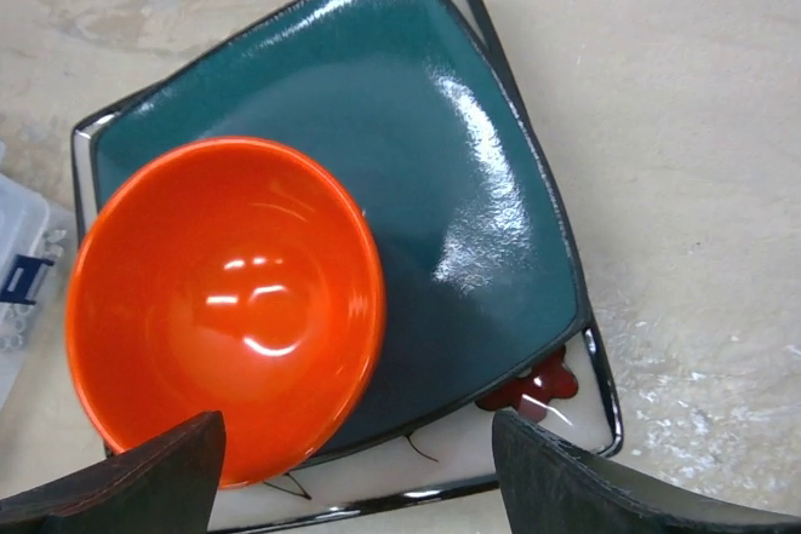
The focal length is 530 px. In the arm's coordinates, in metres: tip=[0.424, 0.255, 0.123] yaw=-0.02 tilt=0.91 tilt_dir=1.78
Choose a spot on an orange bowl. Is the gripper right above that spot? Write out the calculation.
Orange bowl: pixel (227, 309)
Where the gripper would land: (355, 419)
Error right in the image ≈ -0.058 m
Error up in the image ≈ 0.036 m
Image right, in the arm's axes = (cos(yaw), sin(yaw)) = (cos(-0.02), sin(-0.02)) = (1.000, -0.020)
Image up, in the arm's axes = (-sin(yaw), cos(yaw)) = (0.020, 1.000)
Move = error right × image right + error up × image up = -0.058 × (1.000, -0.020) + 0.036 × (0.020, 1.000) = (-0.057, 0.037) m
Goal = tip + move = (0.424, 0.255) + (-0.057, 0.037) = (0.367, 0.292) m
Distance to move = √((-0.057)² + 0.037²) = 0.068 m
Lined up (within 0.02 m)? 0.068 ≥ 0.02, so no
